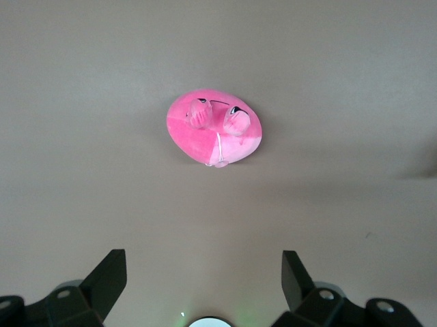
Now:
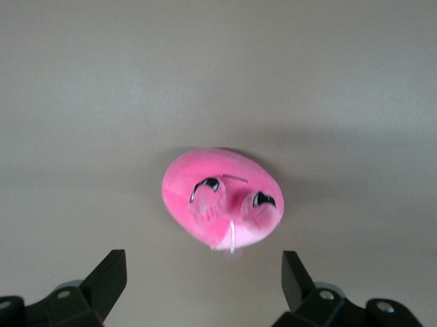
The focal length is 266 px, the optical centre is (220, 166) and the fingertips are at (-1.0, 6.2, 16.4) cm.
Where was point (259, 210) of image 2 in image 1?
[234, 115]
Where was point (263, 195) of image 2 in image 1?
[239, 108]
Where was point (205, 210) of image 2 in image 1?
[195, 114]
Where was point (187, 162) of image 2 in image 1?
[184, 96]
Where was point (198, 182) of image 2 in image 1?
[191, 101]
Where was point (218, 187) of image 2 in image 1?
[205, 102]
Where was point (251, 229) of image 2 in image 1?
[231, 133]
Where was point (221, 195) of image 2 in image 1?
[208, 108]
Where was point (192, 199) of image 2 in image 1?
[187, 114]
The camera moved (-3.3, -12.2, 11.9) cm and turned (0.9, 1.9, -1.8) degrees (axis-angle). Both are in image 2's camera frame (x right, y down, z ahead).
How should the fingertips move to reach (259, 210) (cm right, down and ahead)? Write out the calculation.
Same point in image 1: (234, 115)
Lens distortion: small
With the camera's turn undone = (234, 115) rotated by (-0.9, -1.9, 1.8) degrees = (227, 120)
Disparity in y = 120 - 210 = -90 px
Pixels from centre = 120 - 166 = -46 px
Depth = (focal length * move down - pixels from centre * move ahead) / disparity = (266 * (-12.2) - (-46) * 11.9) / (-90) = (-3245.2 - (-547.4)) / (-90) = -2697.8 / (-90) = 30.0 cm
Right of the camera = (x - centre x) * depth / focal length = (259 - 220) * 30.0 / 266 = 4.4 cm
Down from the camera = (y - centre y) * depth / focal length = (210 - 166) * 30.0 / 266 = 5.0 cm
Offset = (right, down, depth) - fingertips = (4.4, 5.0, 30.0) - (-1.0, 6.2, 16.4) = (5.4, -1.2, 13.6) cm
Would closing now pinch that exact spot? no
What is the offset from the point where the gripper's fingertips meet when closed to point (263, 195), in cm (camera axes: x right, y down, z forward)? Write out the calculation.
Same point in image 1: (239, 108)
Lens distortion: small
With the camera's turn undone = (239, 108) rotated by (-0.9, -1.9, 1.8) degrees = (232, 113)
Disparity in y = 113 - 195 = -82 px
Pixels from centre = 113 - 166 = -53 px
Depth = (focal length * move down - pixels from centre * move ahead) / disparity = (266 * (-12.2) - (-53) * 11.9) / (-82) = (-3245.2 - (-630.7)) / (-82) = -2614.5 / (-82) = 31.9 cm
Right of the camera = (x - centre x) * depth / focal length = (263 - 220) * 31.9 / 266 = 5.2 cm
Down from the camera = (y - centre y) * depth / focal length = (195 - 166) * 31.9 / 266 = 3.5 cm
Offset = (right, down, depth) - fingertips = (5.2, 3.5, 31.9) - (-1.0, 6.2, 16.4) = (6.2, -2.7, 15.5) cm
Would closing now pinch that exact spot? no
